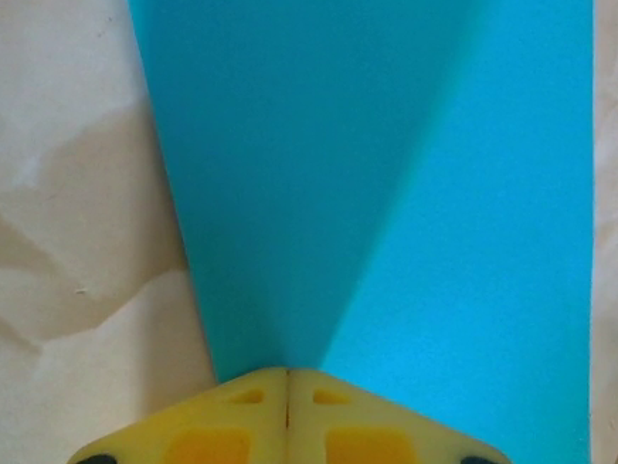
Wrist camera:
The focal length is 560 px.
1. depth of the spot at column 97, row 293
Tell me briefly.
Close to 7.5 cm.
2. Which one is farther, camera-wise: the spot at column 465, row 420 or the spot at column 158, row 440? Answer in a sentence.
The spot at column 465, row 420, it's more distant.
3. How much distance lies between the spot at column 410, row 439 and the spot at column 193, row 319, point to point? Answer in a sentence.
It's about 3.5 cm.
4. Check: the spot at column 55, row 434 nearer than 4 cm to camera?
No.
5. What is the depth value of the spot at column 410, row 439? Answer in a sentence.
I'd estimate 7.1 cm.
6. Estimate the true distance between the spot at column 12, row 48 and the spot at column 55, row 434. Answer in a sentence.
It comes to 5.1 cm.
